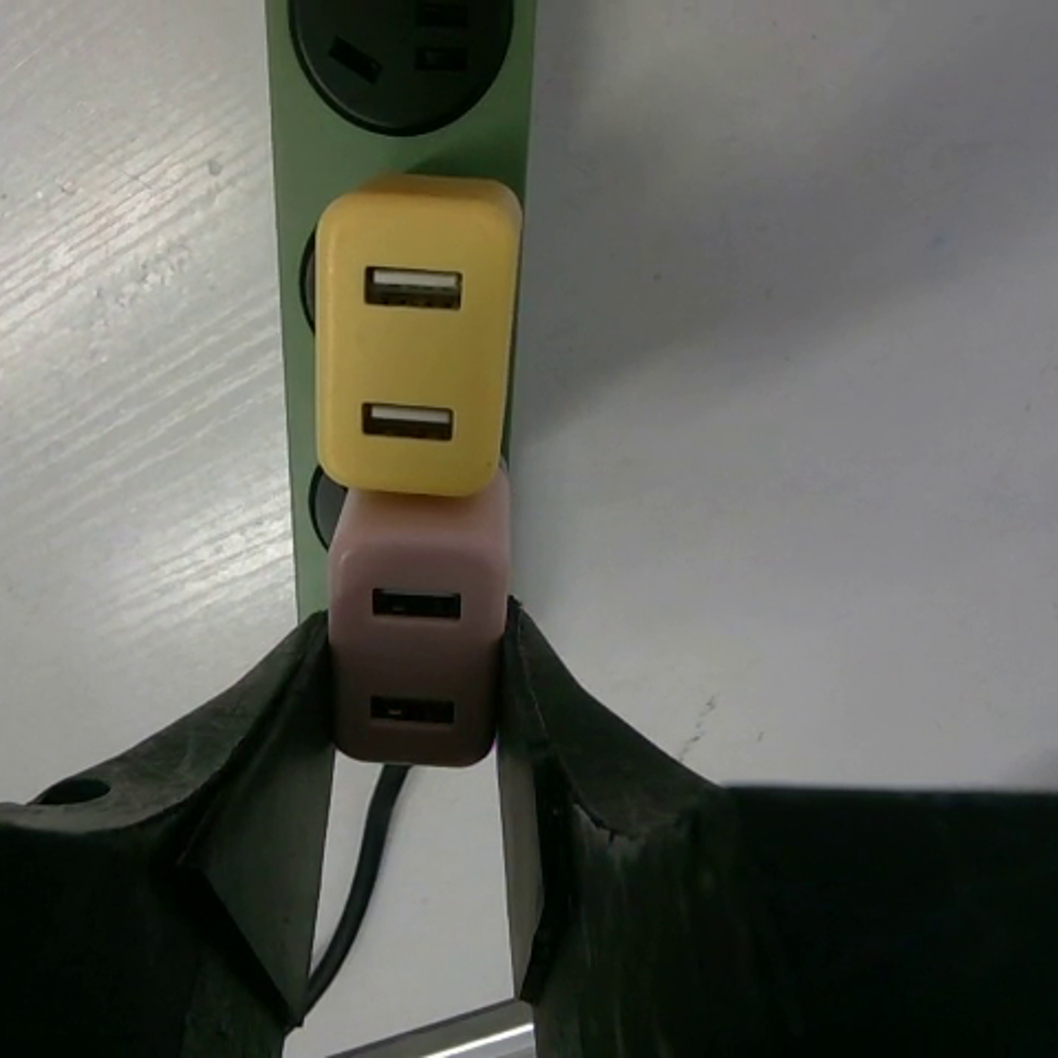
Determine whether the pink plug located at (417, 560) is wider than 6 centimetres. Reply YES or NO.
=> NO.
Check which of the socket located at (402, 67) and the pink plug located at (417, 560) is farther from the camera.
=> socket
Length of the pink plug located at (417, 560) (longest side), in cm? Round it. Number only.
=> 4
